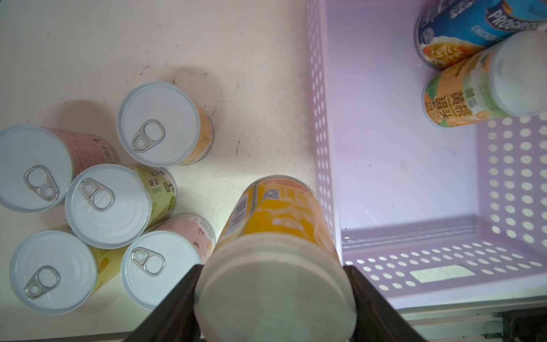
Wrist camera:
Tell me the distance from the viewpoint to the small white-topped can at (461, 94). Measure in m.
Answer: About 0.215 meters
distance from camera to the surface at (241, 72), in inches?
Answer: About 9.6 inches
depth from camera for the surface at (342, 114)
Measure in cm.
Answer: About 25.5 centimeters
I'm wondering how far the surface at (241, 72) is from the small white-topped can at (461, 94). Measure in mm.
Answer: About 258 millimeters
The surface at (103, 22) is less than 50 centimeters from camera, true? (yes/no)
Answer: Yes
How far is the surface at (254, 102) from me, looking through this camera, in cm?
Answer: About 24.6 centimeters
